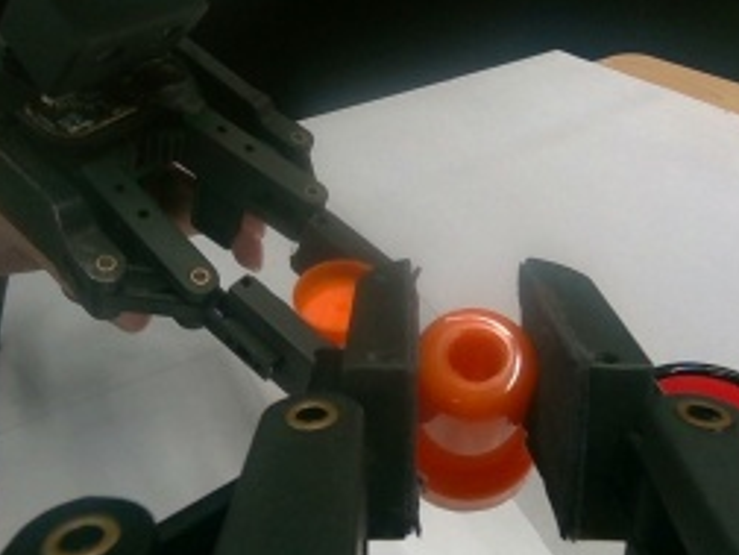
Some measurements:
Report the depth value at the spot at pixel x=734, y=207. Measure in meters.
About 0.349 m.
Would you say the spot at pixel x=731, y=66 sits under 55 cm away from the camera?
No.
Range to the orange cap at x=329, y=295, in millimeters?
About 174 mm.
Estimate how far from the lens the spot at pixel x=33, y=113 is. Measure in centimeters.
About 16.9 cm.
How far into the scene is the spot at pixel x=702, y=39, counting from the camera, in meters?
About 1.156 m.
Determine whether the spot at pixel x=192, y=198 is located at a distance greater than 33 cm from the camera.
No.
